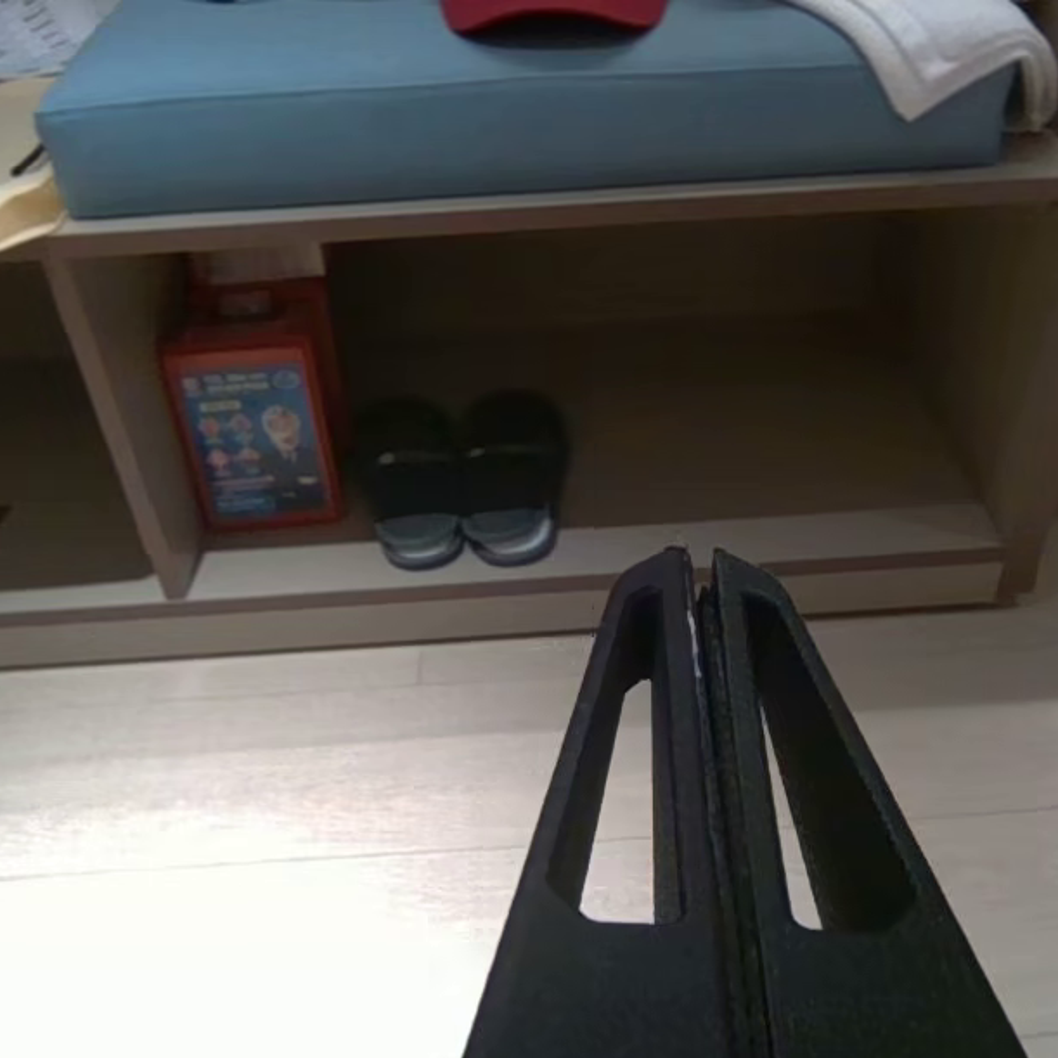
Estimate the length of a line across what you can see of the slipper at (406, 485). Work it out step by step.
Real size: about 9.8 cm
Edge pixels: (366, 496), (462, 470)
Size in the image = sqrt((462 - 366)^2 + (496 - 470)^2) = 99 px
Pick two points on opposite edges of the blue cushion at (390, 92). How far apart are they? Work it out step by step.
Real size: about 58.8 cm
Edge pixels: (38, 113), (862, 65)
Size in the image = sqrt((862 - 38)^2 + (113 - 65)^2) = 825 px
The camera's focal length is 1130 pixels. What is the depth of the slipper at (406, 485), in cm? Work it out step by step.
Depth = focal length * real size / size in the image = 1130 * 9.8 / 99 = 111.9 cm
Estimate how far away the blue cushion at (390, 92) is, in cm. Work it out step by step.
Depth = focal length * real size / size in the image = 1130 * 58.8 / 825 = 80.5 cm
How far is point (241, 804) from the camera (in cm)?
96.5
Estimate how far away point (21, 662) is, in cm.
108.7
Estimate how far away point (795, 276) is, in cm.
139.2
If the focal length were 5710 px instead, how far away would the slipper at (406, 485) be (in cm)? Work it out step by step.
Depth = focal length * real size / size in the image = 5710 * 9.8 / 99 = 565.2 cm
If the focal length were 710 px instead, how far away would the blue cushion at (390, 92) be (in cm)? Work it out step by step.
Depth = focal length * real size / size in the image = 710 * 58.8 / 825 = 50.6 cm
